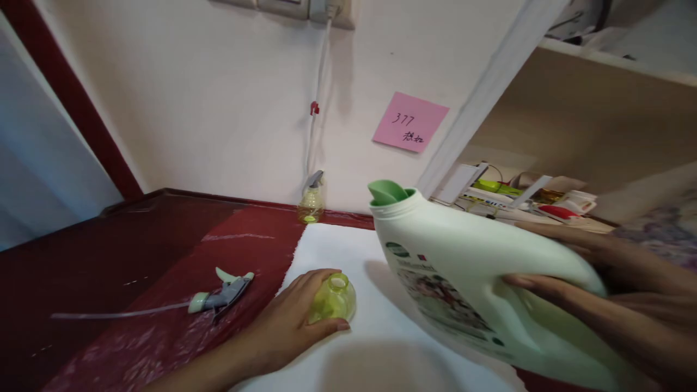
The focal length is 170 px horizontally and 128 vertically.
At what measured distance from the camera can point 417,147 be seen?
0.445 m

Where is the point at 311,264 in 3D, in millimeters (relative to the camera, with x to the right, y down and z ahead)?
(-67, 192, 362)

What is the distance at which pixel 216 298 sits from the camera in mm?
271

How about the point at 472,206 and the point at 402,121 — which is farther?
the point at 472,206

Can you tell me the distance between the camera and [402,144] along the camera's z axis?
44.1 cm

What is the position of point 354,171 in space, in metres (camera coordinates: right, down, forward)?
(0.033, -0.092, 0.489)

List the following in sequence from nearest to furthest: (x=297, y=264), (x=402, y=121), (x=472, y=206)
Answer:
(x=297, y=264), (x=402, y=121), (x=472, y=206)

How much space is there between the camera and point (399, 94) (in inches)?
14.96

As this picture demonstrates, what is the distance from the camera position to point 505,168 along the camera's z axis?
0.900 m

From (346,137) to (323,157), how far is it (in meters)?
0.092

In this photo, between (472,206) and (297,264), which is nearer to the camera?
(297,264)

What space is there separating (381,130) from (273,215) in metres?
0.430

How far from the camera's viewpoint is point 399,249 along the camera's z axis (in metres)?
0.182

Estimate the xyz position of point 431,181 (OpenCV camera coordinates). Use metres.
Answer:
(0.260, -0.053, 0.500)

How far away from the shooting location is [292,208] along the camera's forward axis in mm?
563

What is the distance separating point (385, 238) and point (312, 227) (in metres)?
0.323

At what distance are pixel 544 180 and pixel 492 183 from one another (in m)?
0.373

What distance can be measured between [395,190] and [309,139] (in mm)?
331

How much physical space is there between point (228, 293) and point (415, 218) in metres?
0.335

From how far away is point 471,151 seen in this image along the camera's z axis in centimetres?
88.1

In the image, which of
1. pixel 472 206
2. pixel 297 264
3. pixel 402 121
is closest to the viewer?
pixel 297 264

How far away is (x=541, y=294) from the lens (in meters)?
0.126
